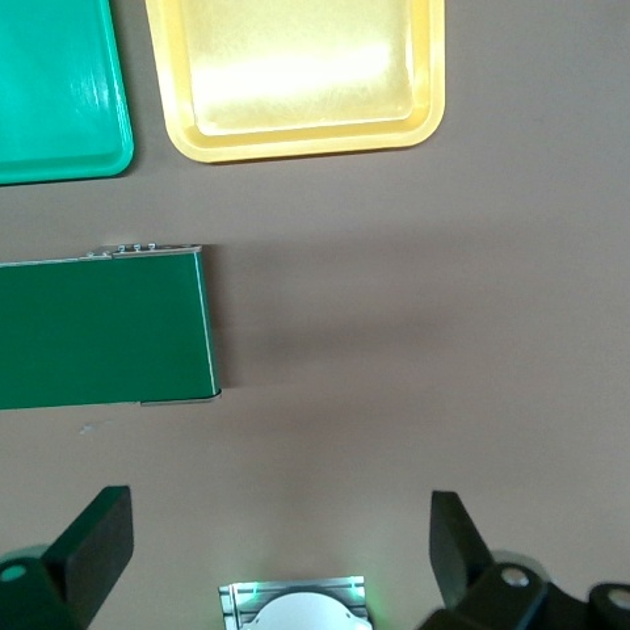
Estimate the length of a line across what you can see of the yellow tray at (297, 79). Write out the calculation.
Real size ≈ 26.6 cm
Opposite edges: (159, 81), (444, 81)
Apparent size = 444 - 159 = 285 px
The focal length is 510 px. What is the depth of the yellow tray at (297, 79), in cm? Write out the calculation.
Depth = focal length · real size / apparent size = 510 · 26.6 / 285 = 47.6 cm
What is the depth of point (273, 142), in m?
0.492
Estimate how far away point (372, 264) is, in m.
0.551
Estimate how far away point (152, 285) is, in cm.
48.7
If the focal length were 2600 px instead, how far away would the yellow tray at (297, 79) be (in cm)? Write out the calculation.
Depth = focal length · real size / apparent size = 2600 · 26.6 / 285 = 242.7 cm
